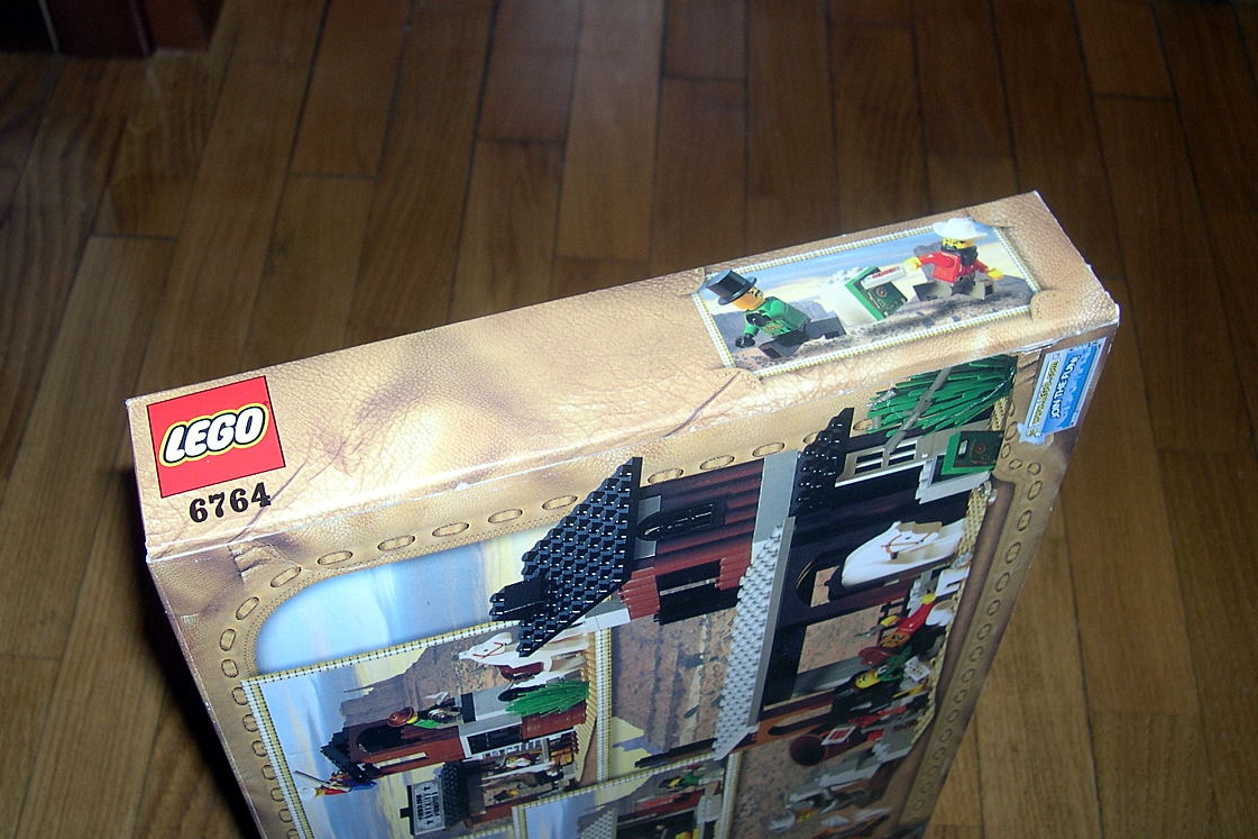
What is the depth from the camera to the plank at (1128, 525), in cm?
88.0
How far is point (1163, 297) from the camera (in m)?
0.964
